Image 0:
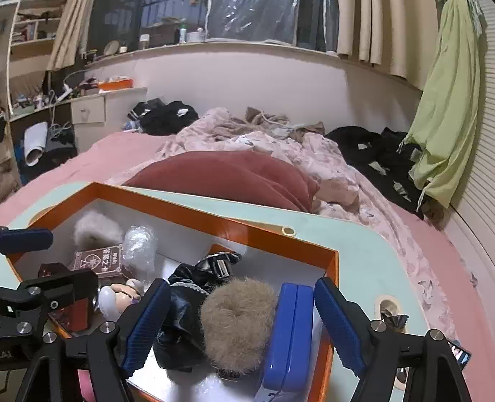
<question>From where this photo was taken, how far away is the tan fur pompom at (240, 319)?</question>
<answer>10.4cm</answer>
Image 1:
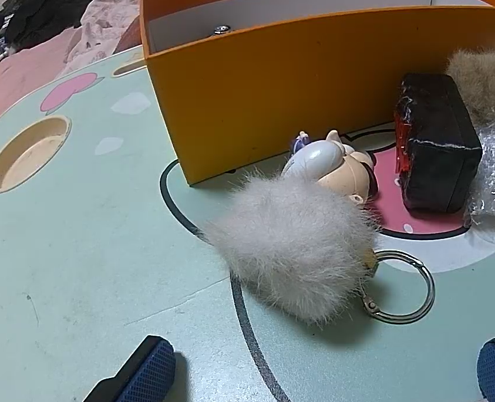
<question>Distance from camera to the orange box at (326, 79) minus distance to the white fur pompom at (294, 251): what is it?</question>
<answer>5.7cm</answer>
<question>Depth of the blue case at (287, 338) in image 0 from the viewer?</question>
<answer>8.8cm</answer>
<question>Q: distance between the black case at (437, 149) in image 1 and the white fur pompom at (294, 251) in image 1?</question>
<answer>6.3cm</answer>
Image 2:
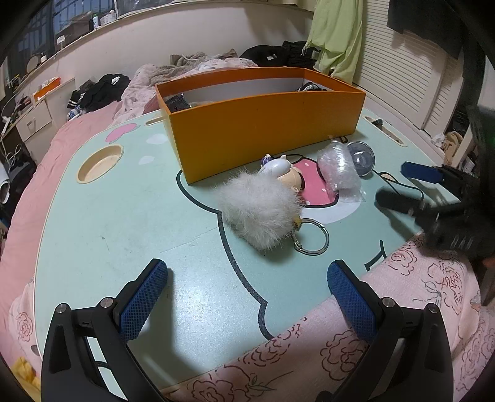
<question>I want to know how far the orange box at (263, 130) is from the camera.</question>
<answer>15.2cm</answer>
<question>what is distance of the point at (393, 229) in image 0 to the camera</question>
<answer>54.3cm</answer>
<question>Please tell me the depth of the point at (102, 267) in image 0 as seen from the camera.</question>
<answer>15.9cm</answer>
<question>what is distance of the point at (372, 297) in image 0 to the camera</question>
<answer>18.5cm</answer>
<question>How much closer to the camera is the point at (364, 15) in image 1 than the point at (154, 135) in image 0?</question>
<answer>106.0cm</answer>
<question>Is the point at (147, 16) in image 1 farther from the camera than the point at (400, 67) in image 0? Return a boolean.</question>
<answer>false</answer>
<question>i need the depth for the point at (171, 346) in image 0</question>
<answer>10.1cm</answer>
